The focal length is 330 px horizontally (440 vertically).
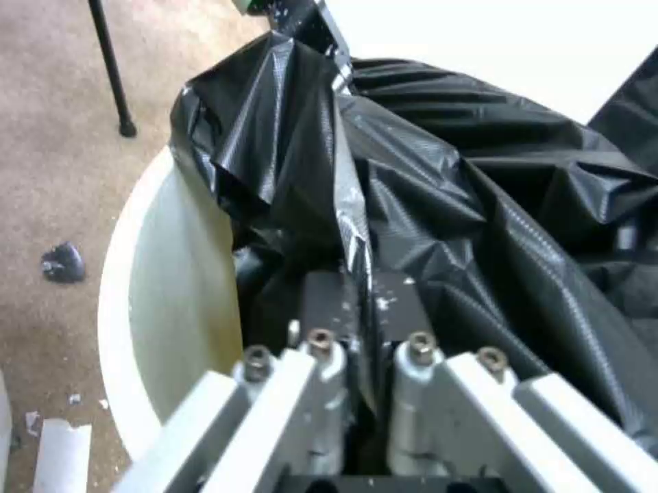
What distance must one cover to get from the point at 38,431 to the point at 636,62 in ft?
2.669

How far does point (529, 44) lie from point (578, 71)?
0.086 m

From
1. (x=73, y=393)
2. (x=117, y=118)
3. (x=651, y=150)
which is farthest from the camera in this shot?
(x=117, y=118)

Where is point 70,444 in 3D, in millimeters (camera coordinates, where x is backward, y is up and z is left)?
(-428, -192, 334)

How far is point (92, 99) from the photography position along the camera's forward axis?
75.6 cm

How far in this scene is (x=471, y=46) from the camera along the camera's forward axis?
590mm

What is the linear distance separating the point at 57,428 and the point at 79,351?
3.39 inches

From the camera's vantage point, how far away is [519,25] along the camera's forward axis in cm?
51.7

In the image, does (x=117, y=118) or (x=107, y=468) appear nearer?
(x=107, y=468)

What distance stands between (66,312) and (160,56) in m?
0.676

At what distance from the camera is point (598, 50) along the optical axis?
0.427 metres

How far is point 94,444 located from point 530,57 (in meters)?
0.750

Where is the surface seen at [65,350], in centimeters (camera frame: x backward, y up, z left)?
(-48.1, -11.4, 38.3)

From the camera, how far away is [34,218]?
1.838 feet

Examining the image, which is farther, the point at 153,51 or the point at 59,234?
the point at 153,51

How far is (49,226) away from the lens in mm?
564

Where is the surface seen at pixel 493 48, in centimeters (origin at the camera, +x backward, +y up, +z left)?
(-55.3, 25.1, -27.8)

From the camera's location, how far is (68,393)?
0.456 metres

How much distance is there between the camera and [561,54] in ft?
1.524

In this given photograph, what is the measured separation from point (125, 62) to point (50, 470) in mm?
770

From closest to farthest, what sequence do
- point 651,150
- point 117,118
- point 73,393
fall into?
point 651,150 → point 73,393 → point 117,118

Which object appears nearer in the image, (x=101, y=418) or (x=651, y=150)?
(x=651, y=150)

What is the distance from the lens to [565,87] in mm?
457
